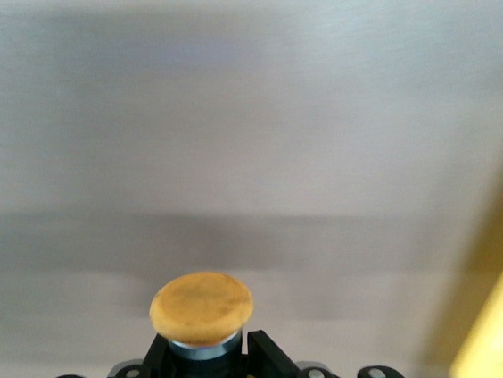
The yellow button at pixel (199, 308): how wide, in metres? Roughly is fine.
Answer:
around 0.04 metres
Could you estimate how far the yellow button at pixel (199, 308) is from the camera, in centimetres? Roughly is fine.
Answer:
around 12 centimetres
